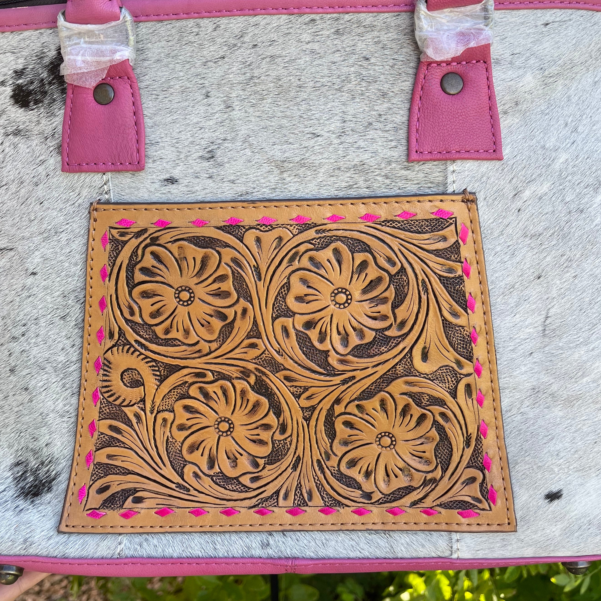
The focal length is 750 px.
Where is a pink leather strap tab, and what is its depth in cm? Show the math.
Position in the image: (456, 111)
Opposite edges: (445, 160), (468, 49)
Span in the image = sqrt((468 - 445)**2 + (160 - 49)**2) = 113 px
Actual span ~ 5.7 cm
Distance = focal length * actual span / span in the image = 750 * 5.7 / 113 = 37.8 cm
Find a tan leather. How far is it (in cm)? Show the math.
Position in the image: (287, 369)
Opposite edges: (82, 373), (492, 369)
Span in the image = sqrt((492 - 82)**2 + (373 - 369)**2) = 410 px
Actual span ~ 20.8 cm
Distance = focal length * actual span / span in the image = 750 * 20.8 / 410 = 38.0 cm
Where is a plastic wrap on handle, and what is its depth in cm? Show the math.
Position in the image: (94, 48)
Opposite edges: (60, 65), (133, 29)
Span in the image = sqrt((133 - 60)**2 + (65 - 29)**2) = 81 px
Actual span ~ 4.1 cm
Distance = focal length * actual span / span in the image = 750 * 4.1 / 81 = 38.0 cm
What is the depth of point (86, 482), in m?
0.38
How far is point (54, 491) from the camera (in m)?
0.39
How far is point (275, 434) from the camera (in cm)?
37.8
